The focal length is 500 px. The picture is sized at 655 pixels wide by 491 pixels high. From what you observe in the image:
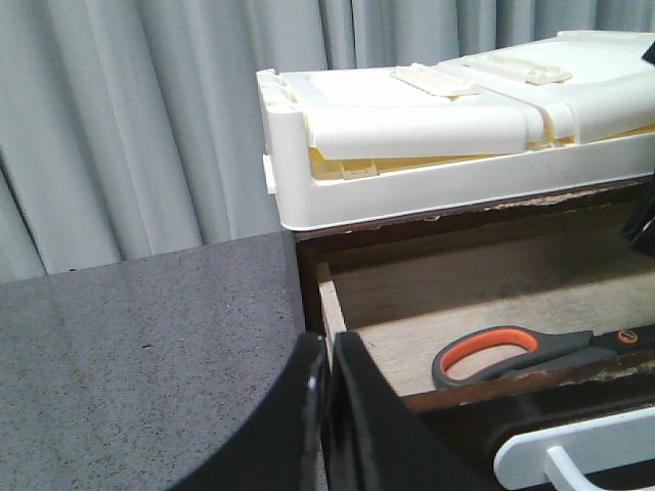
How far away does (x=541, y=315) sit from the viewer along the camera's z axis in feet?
1.111

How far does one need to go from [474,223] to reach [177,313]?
0.449 metres

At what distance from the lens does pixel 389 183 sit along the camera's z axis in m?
0.300

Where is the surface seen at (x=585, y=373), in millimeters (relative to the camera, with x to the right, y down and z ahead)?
(101, 58, 199)

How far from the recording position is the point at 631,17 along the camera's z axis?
0.841m

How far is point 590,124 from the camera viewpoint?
0.308 m

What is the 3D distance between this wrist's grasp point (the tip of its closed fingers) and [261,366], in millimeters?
433

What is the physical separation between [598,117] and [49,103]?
66.1 cm

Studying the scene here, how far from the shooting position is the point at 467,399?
0.634 ft

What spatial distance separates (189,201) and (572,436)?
26.91 inches

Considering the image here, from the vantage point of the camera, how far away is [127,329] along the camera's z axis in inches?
24.47

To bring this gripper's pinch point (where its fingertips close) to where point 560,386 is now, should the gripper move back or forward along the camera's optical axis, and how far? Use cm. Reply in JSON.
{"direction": "forward", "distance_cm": 7.9}

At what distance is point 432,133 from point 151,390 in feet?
1.285

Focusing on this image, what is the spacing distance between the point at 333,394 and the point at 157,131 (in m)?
0.700

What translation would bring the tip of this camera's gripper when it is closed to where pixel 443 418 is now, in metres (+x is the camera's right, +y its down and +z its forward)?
(0.044, 0.041, 0.077)

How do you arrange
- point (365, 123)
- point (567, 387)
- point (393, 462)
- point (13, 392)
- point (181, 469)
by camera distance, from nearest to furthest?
point (393, 462)
point (567, 387)
point (365, 123)
point (181, 469)
point (13, 392)

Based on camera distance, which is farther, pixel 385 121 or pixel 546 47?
pixel 546 47

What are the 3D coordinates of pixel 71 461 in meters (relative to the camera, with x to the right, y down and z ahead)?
(-0.222, 0.205, 0.440)

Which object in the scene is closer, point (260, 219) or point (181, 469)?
point (181, 469)

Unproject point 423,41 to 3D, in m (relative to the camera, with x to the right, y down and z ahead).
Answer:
(0.144, -0.278, 0.768)

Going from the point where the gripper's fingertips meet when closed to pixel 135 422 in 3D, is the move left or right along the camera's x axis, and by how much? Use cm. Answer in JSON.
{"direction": "left", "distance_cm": 17.9}

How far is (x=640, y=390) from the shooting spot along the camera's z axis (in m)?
0.202

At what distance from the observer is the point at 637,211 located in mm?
265

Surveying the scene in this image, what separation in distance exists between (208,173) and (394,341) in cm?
53.9

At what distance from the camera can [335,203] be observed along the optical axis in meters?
0.299

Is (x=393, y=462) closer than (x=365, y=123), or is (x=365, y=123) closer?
(x=393, y=462)

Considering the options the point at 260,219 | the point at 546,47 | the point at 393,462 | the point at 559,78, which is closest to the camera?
the point at 393,462
